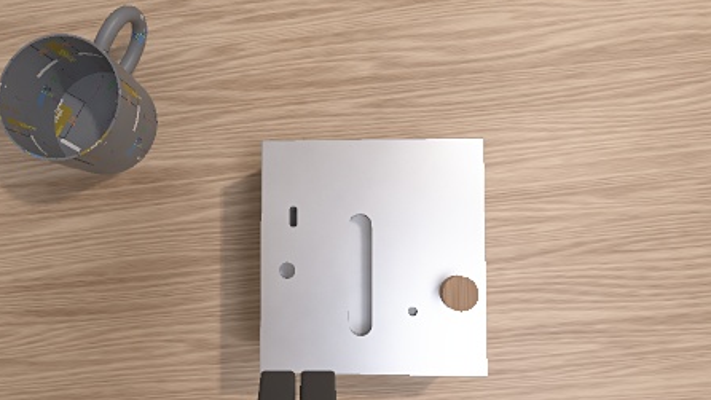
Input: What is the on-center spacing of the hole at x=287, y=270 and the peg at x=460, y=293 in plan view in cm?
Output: Roughly 9 centimetres.
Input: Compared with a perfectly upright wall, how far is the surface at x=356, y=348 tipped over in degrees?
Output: Roughly 90°.
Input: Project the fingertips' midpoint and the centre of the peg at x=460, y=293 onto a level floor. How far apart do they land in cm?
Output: Roughly 7 centimetres.
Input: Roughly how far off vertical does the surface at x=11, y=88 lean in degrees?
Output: Roughly 0°.
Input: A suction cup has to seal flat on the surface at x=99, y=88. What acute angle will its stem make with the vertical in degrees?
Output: Roughly 0°.
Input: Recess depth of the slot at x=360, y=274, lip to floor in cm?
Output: Roughly 1 centimetre.
